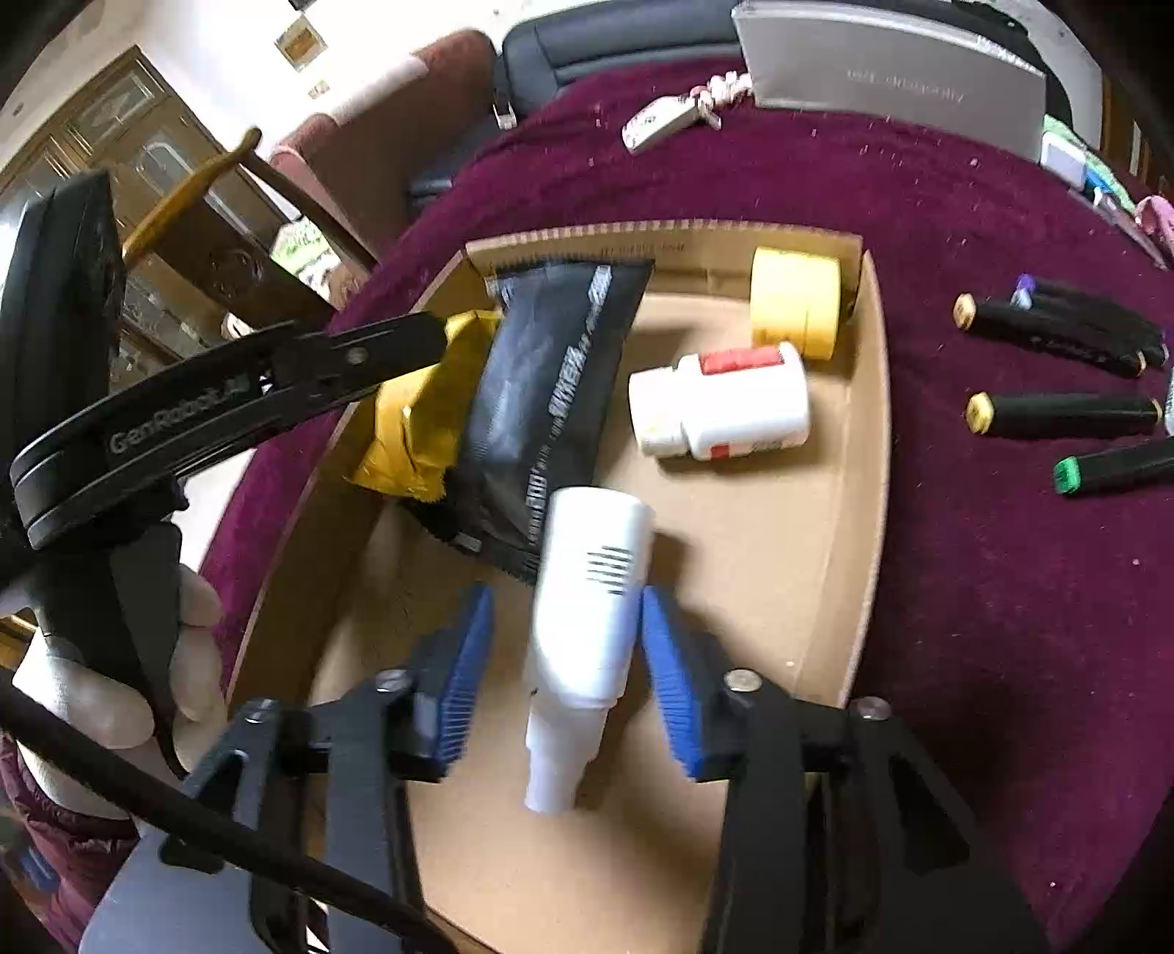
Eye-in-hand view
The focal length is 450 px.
The white spray bottle is roughly 2.8 cm across.
Measured from the camera, the closer of the red label and the yellow packet is the red label.
From the viewpoint of this photo, the yellow tape roll is 12.9 cm away.
